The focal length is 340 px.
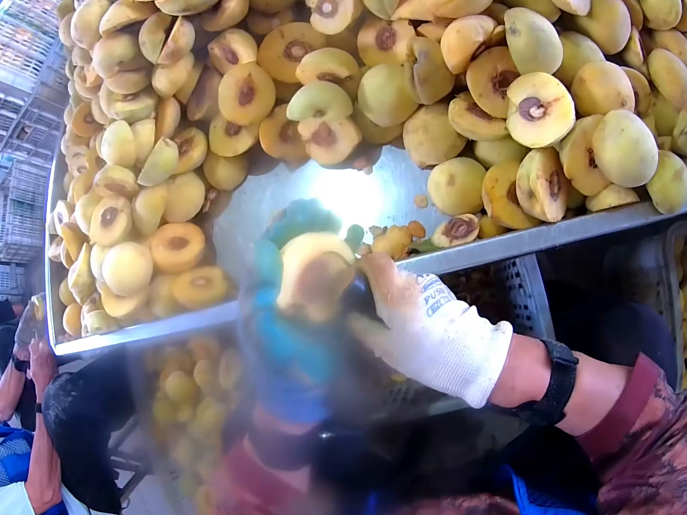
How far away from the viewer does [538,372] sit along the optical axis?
18.4 centimetres

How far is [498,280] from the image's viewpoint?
621mm

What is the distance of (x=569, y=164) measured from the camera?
0.222 meters

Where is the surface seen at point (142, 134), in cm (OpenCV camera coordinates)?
(-23.7, -15.1, 32.6)

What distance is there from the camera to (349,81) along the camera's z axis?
0.309 meters

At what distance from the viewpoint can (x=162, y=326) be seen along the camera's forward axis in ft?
1.182

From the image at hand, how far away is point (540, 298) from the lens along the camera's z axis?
1.297 ft

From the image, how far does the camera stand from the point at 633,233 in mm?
495

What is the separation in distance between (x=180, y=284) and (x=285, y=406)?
8.22 inches

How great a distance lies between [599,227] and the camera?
23.6 centimetres

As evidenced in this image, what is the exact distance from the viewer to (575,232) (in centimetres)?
24.3

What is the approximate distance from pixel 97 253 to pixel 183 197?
0.451ft

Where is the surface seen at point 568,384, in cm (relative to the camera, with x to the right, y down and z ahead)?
(15.6, 8.4, 17.9)

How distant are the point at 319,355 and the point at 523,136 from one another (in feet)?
0.780

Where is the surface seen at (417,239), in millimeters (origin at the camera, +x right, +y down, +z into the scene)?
(74, -19, 331)
